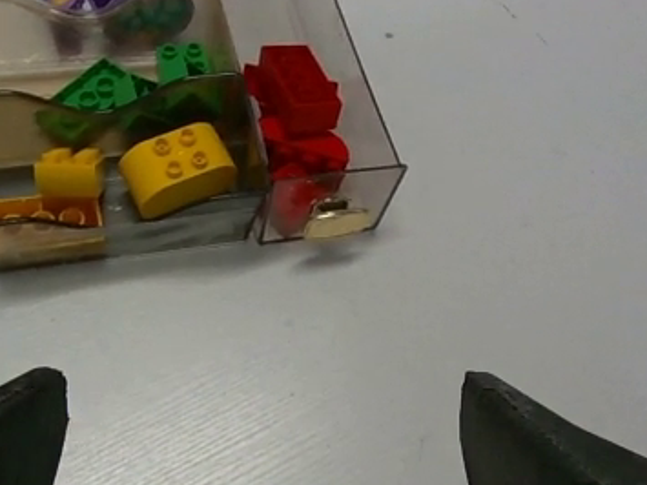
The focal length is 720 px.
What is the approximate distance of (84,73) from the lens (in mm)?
457

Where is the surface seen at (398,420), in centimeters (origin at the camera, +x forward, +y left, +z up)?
(39.9, -4.2, -10.0)

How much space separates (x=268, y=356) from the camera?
0.403 meters

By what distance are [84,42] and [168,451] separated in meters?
0.273

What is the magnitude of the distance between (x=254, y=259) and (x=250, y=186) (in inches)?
1.83

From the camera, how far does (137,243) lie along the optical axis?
0.408 metres

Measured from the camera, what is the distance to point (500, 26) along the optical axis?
1.938 feet

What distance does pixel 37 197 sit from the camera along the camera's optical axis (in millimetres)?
389

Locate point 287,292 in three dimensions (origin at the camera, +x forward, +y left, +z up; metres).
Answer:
(0.427, 0.022, -0.030)

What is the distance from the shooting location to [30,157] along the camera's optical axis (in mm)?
427

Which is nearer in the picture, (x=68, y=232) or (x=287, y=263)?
(x=68, y=232)

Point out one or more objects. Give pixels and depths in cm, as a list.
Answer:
- small brass latch (332,219): 41.3 cm

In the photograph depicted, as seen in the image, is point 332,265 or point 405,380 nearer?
point 405,380

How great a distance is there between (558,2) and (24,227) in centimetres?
47.3

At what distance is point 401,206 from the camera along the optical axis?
1.568 feet

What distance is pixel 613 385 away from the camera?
0.438m

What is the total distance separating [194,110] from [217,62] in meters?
0.041

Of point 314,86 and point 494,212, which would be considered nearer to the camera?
point 314,86
